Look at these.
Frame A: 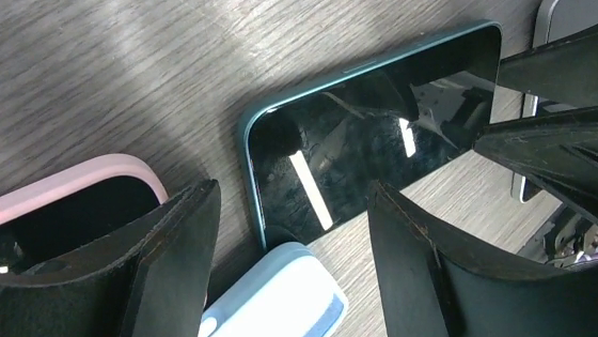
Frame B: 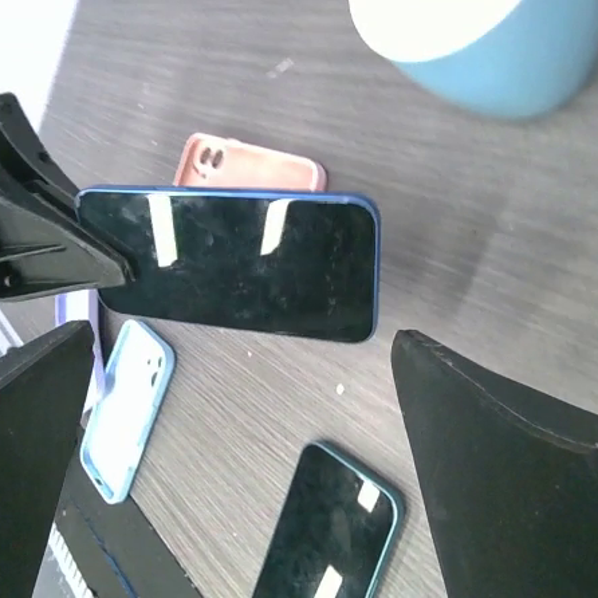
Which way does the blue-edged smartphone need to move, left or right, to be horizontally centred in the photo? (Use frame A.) Left
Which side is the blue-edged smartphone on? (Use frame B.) Left
